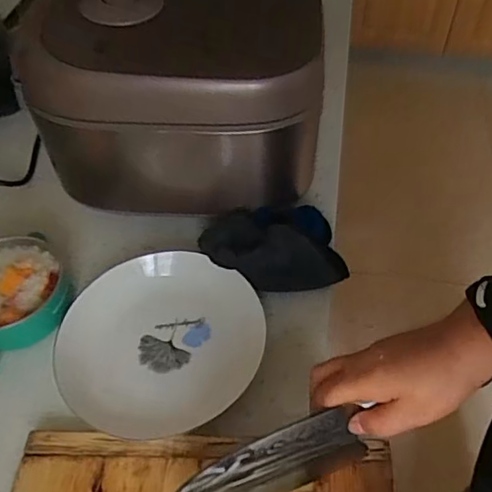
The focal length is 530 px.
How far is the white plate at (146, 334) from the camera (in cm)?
52.1
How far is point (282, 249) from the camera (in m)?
0.554
